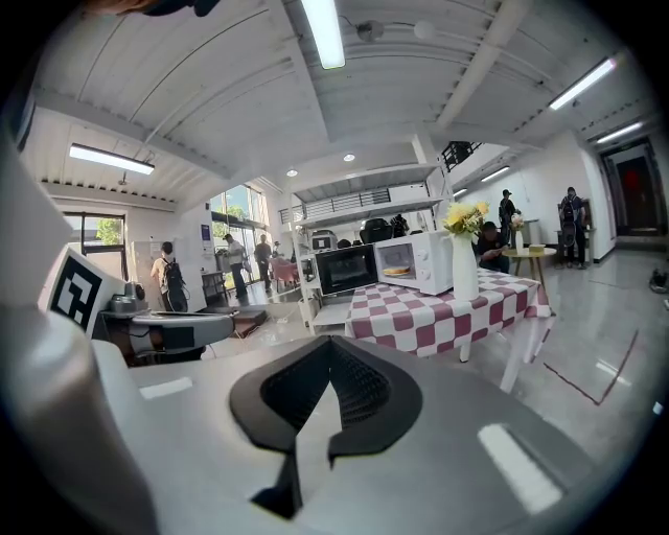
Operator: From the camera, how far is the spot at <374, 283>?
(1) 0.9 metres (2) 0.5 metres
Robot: (1)
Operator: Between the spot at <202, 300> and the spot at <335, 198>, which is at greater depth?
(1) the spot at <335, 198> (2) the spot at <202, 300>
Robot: (2)
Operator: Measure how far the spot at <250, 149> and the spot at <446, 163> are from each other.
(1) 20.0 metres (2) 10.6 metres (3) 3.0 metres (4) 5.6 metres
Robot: (4)
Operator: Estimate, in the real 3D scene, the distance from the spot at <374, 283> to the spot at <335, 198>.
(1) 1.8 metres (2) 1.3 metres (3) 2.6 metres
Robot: (1)
